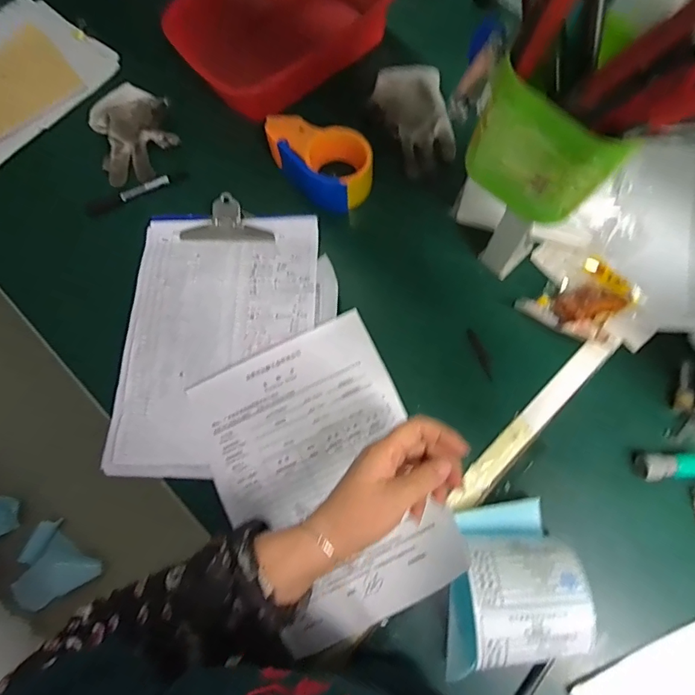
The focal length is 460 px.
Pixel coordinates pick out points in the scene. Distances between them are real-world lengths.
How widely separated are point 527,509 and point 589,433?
0.365 feet

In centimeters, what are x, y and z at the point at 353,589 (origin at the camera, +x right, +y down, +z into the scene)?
(0.7, 24.0, 46.0)

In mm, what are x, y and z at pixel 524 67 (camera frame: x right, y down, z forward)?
(92, -145, 234)

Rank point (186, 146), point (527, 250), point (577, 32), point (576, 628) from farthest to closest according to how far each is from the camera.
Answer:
point (186, 146)
point (527, 250)
point (576, 628)
point (577, 32)

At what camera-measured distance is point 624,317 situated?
0.514m

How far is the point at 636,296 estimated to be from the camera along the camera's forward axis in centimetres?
49.1

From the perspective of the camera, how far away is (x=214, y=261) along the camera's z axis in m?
0.577

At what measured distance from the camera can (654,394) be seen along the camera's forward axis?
493 millimetres

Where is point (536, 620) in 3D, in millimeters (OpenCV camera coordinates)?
(162, 234, 391)

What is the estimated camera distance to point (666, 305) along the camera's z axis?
1.637 feet

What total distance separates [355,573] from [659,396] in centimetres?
37.6

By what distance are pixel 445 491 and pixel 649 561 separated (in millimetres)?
279

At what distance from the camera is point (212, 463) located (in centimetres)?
49.4

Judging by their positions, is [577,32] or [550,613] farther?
[550,613]

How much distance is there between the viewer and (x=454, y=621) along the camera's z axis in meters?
0.440

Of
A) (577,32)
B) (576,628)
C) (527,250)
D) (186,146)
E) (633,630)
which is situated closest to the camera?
(577,32)

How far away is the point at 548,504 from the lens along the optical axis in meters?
0.478

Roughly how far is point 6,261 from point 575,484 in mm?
801

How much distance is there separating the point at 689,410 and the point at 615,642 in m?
0.245

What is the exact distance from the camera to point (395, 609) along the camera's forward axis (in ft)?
1.460

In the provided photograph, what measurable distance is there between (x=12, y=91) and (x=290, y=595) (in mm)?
867

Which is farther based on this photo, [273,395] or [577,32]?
[273,395]

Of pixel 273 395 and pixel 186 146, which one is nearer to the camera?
pixel 273 395
